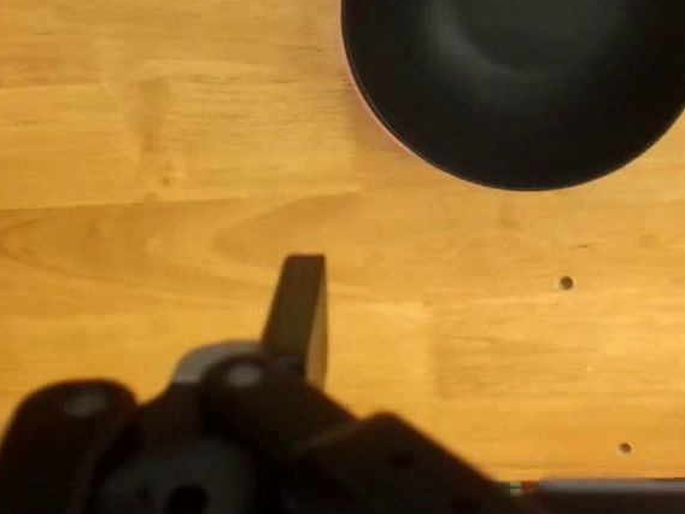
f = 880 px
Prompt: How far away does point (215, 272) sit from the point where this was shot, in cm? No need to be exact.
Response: 57 centimetres

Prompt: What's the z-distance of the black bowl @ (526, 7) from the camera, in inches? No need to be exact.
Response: 18 inches

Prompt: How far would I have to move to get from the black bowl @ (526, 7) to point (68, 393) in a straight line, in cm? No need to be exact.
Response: 41 centimetres

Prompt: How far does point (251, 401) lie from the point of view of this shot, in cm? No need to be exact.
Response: 11 centimetres

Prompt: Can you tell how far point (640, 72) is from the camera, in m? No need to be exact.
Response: 0.44 metres

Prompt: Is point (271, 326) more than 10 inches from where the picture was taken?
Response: Nope

